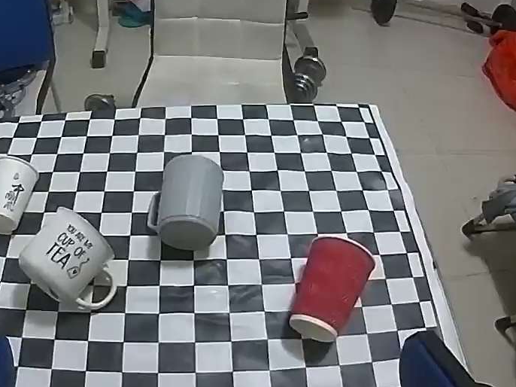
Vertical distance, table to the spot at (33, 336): 0.0 centimetres
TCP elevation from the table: 42.2 centimetres
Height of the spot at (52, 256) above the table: 8.7 centimetres
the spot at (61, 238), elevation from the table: 9.1 centimetres
